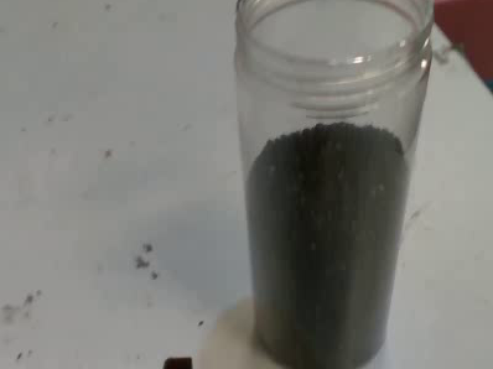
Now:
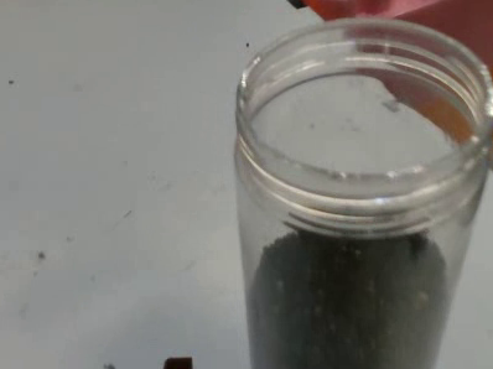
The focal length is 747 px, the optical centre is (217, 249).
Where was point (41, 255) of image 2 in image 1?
[108, 153]
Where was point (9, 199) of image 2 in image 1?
[88, 106]
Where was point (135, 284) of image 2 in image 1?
[180, 185]
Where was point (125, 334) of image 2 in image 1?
[165, 223]
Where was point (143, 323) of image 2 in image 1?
[181, 217]
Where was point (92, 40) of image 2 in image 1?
out of view
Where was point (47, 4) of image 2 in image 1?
out of view
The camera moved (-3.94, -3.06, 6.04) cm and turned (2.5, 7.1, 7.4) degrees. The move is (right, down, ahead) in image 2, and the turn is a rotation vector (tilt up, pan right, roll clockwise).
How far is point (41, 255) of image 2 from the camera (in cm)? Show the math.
Same point in image 1: (108, 153)
Lens distortion: small
Without the rotation = (108, 153) rotated by (-2.5, -7.1, -7.4) degrees = (2, 205)
Shift in y = 205 - 255 = -50 px
Pixels from centre = 205 - 249 = -44 px
Depth = (focal length * move down - pixels from centre * move ahead) / shift = (747 * (-3.06) - (-44) * 6.04) / (-50) = (-2285.82 - (-265.76)) / (-50) = -2020.06 / (-50) = 40.4 cm
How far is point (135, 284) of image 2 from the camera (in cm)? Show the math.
Same point in image 1: (180, 185)
Lens distortion: small
Without the rotation = (180, 185) rotated by (-2.5, -7.1, -7.4) degrees = (81, 228)
Shift in y = 228 - 284 = -56 px
Pixels from centre = 228 - 249 = -21 px
Depth = (focal length * move down - pixels from centre * move ahead) / shift = (747 * (-3.06) - (-21) * 6.04) / (-56) = (-2285.82 - (-126.84)) / (-56) = -2158.98 / (-56) = 38.6 cm
